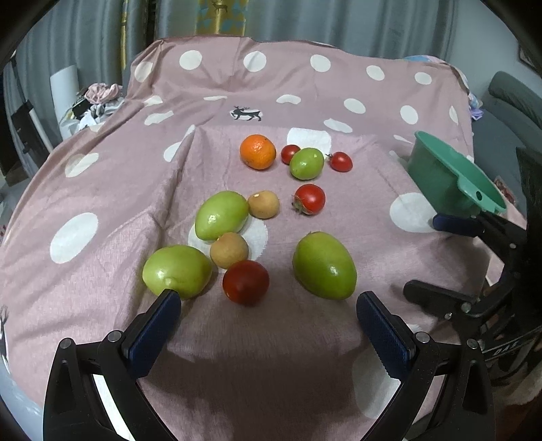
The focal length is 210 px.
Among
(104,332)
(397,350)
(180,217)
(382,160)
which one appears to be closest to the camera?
(397,350)

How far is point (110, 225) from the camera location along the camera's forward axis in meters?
0.152

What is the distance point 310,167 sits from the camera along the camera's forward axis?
0.215 m

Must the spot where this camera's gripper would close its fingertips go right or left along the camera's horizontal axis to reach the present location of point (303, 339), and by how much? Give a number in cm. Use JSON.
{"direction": "right", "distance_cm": 2.1}

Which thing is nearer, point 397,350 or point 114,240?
point 397,350

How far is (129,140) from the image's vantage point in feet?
0.873

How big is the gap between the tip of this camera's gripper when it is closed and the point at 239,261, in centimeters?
2.4

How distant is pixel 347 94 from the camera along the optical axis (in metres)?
0.465

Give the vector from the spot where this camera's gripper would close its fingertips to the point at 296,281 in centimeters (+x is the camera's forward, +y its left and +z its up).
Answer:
(1.6, -2.0, -0.2)

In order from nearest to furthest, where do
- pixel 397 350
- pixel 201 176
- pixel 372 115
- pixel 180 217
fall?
pixel 397 350, pixel 180 217, pixel 201 176, pixel 372 115

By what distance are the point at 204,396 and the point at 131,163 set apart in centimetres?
27.1

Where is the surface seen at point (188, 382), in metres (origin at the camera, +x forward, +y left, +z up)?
(0.085, 0.043, -0.082)

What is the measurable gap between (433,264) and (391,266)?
0.175 ft

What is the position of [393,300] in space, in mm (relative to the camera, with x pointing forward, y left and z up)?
(135, -96, -54)

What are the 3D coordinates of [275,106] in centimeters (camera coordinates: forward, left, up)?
(37.9, -1.3, 25.4)

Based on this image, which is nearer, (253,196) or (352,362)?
(352,362)

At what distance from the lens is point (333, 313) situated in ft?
0.424

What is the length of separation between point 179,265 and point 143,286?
0.030 meters

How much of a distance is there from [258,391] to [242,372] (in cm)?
1.4

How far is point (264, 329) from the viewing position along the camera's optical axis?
117mm

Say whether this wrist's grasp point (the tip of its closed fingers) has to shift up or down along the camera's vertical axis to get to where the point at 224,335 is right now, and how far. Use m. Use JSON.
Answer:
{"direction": "down", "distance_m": 0.027}

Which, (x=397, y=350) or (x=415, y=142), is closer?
(x=397, y=350)

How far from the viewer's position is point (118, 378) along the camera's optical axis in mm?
39

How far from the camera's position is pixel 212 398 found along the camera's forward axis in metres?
0.082

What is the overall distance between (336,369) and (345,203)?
0.168 meters

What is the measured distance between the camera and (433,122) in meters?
0.419

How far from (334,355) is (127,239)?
153 millimetres
